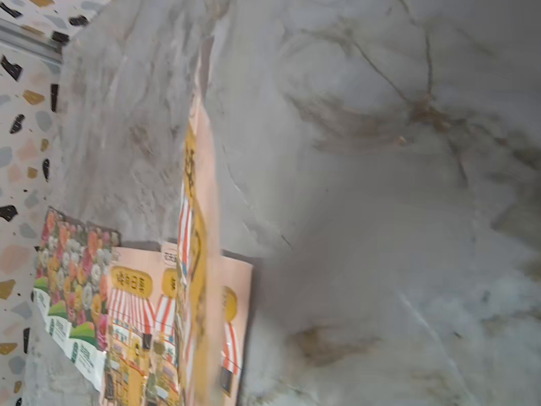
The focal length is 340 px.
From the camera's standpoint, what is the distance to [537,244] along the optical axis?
0.149 metres

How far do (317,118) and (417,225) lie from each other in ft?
0.265

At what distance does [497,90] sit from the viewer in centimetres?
16.5

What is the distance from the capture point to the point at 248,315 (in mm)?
227

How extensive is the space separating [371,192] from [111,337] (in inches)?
11.91

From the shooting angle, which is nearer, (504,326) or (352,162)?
(504,326)

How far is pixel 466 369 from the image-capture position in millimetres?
154

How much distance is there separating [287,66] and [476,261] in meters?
0.149

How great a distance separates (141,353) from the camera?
29.8cm

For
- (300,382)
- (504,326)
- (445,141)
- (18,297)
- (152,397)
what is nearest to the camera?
(504,326)

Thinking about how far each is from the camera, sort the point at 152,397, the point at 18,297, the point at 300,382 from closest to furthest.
the point at 300,382 < the point at 152,397 < the point at 18,297

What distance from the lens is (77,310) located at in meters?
0.416

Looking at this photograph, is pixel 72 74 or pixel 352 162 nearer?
pixel 352 162

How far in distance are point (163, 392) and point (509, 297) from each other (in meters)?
0.243

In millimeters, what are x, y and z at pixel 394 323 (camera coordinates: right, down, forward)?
(55, 53, 173)

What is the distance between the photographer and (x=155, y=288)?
0.294 meters

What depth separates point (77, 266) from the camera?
42.8 centimetres

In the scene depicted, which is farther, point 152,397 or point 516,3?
point 152,397

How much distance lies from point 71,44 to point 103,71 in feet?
0.634

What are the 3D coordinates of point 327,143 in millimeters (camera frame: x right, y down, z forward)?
(30, -31, 211)

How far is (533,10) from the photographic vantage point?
163 millimetres

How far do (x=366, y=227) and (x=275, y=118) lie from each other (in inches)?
3.62

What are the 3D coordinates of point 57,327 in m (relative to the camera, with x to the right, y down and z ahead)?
(-0.326, 0.179, 0.461)
